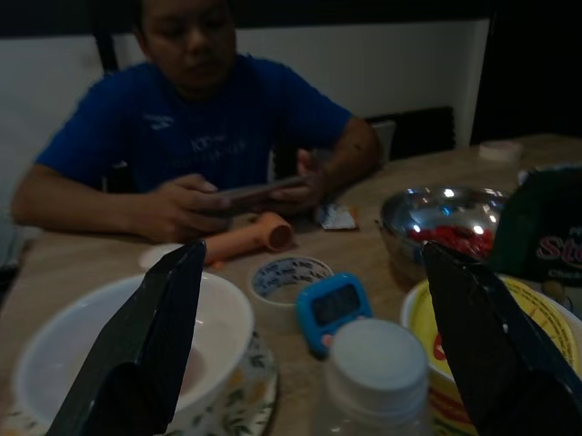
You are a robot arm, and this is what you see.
(1) How far off is point 270,374 from whoever took this picture (cm)? Round it. Reply in plain English.
Solution: It's about 27 centimeters away.
(2) Which has the larger depth value, point 156,34 or point 169,392? Reply in plain English.
Solution: That's point 156,34.
(3) Is point 184,54 less than 100 centimeters from the camera? Reply YES or NO.
Solution: YES
(4) What is the distance between the camera and point 554,346 (cm)? Round it. Reply in plain English.
Solution: Approximately 7 centimeters.
(5) For this image, determine the depth of point 566,371. (Unit: cm) Round it. Reply in plain English.
Solution: That's 6 centimeters.
(6) Compute the depth of point 437,272 in camera coordinates. (Unit: cm) Round it. Reply in plain English.
Solution: That's 10 centimeters.
